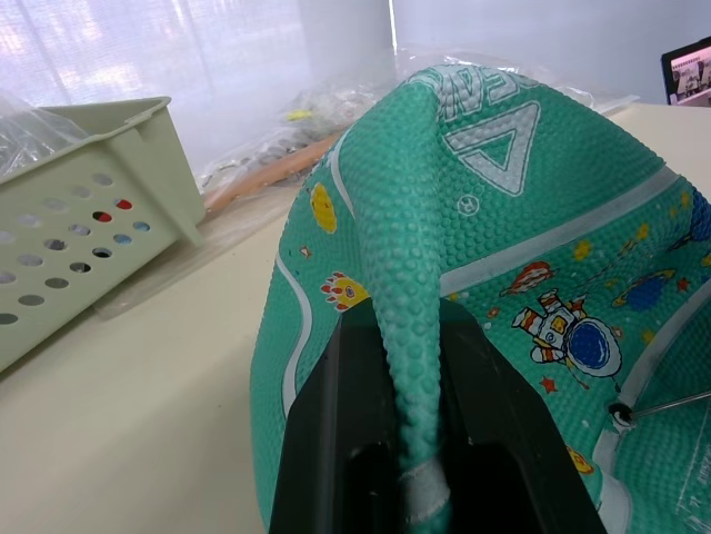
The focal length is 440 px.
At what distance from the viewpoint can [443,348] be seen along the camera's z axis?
0.067 metres

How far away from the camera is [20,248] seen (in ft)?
0.873

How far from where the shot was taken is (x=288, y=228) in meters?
0.129

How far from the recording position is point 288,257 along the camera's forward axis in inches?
5.08

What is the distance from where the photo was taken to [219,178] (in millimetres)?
483

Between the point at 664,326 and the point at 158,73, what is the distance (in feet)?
2.016

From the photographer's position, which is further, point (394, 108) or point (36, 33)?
point (36, 33)

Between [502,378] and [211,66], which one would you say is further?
[211,66]

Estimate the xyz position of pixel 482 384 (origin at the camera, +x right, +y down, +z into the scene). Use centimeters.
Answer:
(1.8, 1.7, 6.1)

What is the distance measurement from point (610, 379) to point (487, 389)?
105 mm

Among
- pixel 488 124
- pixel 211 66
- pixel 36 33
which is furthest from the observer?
pixel 211 66

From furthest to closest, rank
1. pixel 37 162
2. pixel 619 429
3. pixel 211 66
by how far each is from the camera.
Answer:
pixel 211 66 > pixel 37 162 > pixel 619 429

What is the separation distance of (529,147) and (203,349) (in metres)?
0.228

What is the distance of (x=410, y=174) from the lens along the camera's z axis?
75mm

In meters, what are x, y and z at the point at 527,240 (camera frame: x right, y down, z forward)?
(0.047, -0.006, 0.120)

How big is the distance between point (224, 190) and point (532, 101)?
374mm

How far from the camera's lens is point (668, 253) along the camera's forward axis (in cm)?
14.2

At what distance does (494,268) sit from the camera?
11.6 cm

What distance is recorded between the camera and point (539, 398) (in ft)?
0.203

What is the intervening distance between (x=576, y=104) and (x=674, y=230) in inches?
2.15

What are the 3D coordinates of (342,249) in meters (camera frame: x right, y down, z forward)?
(-0.003, -0.003, 0.105)

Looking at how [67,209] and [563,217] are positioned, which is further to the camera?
[67,209]

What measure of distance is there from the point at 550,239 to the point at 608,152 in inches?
1.17
